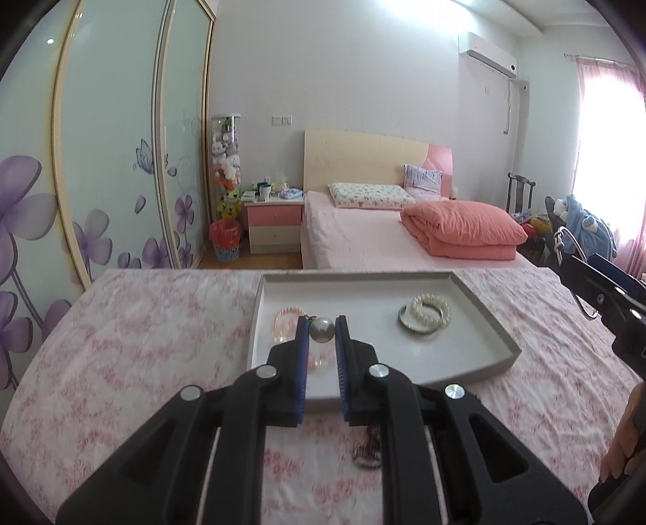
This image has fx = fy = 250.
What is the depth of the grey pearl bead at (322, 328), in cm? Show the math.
Real span ≈ 1.3 cm
Edges: (322, 317), (322, 343)
Apparent span = 343 − 317 = 26 px
Distance = focal length × real span ÷ apparent span = 250 × 1.3 ÷ 26 = 12.5 cm
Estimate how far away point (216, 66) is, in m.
1.516
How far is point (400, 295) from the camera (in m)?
0.385
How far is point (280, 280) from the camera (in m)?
0.369
